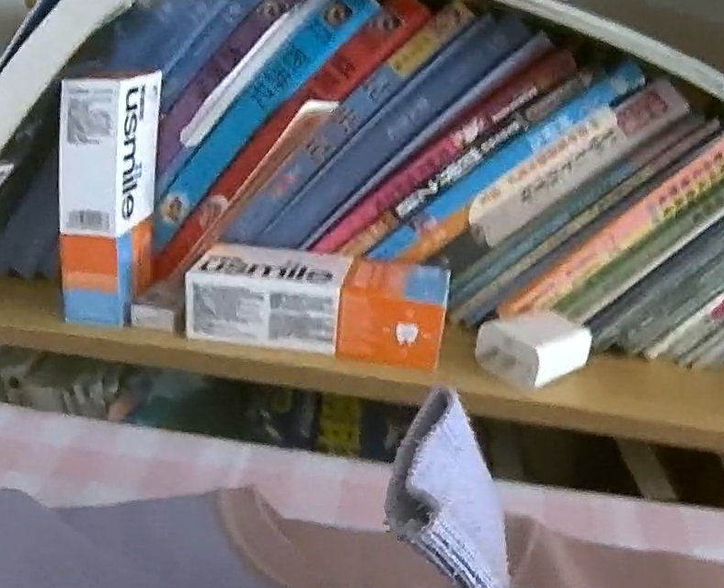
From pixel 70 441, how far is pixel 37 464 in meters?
0.025

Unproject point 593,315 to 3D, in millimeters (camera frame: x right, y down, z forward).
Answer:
(138, 11, 398)

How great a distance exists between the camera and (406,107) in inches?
14.94

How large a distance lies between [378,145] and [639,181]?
151 millimetres

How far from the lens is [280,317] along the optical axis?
1.224 ft

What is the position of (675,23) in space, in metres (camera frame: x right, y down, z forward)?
(0.227, -0.222, 0.468)

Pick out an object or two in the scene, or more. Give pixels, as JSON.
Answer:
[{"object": "bookshelf", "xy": [416, 392]}]

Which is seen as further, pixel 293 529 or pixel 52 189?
pixel 52 189

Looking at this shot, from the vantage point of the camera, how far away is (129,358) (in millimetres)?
386

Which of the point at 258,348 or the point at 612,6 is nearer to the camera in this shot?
the point at 258,348

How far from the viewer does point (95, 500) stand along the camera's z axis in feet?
1.024

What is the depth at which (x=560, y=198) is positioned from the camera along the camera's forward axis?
1.303ft

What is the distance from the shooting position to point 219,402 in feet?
1.541

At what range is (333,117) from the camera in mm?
387

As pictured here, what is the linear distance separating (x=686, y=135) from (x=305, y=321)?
0.240m

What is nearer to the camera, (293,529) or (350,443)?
(293,529)

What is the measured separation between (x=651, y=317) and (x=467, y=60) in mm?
188

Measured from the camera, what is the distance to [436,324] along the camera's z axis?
36.3 cm
